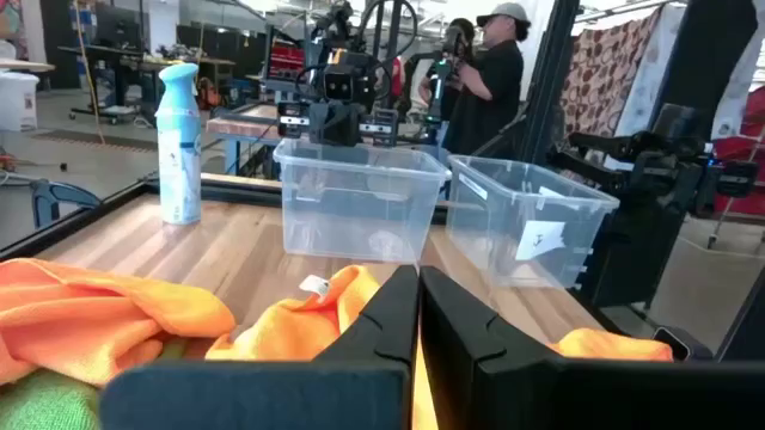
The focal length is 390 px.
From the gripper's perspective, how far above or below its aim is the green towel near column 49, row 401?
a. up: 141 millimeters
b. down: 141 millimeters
b

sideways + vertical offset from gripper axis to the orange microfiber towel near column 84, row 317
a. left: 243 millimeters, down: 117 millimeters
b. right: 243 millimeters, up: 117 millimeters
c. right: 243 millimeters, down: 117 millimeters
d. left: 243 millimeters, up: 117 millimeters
a

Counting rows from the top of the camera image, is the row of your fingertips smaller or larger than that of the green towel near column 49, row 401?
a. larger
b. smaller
b

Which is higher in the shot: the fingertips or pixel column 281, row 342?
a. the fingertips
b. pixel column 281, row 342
a

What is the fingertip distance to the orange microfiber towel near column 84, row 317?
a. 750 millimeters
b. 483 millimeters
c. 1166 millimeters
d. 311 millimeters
d

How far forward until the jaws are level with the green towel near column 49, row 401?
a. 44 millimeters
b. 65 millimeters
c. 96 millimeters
c

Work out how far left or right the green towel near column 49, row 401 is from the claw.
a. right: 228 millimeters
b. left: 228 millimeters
b

